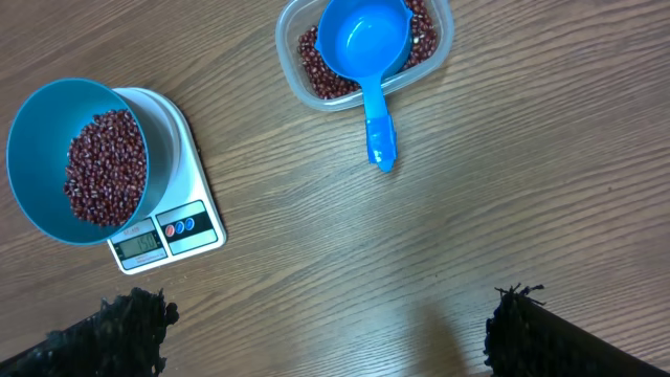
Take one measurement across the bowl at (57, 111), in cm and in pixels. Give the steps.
Actual size: about 16.2 cm
Opposite edges: (43, 230), (124, 98)
Size in the image = sqrt((124 - 43)^2 + (230 - 98)^2) = 155 px
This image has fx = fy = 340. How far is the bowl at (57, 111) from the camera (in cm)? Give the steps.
Distance from the camera = focal length * actual size / size in the image = 340 * 16.2 / 155 = 35.5 cm
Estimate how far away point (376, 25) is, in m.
0.348
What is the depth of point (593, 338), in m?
0.068
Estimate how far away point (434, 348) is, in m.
0.389
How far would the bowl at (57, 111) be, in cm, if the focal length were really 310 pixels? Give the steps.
Distance from the camera = focal length * actual size / size in the image = 310 * 16.2 / 155 = 32.4 cm
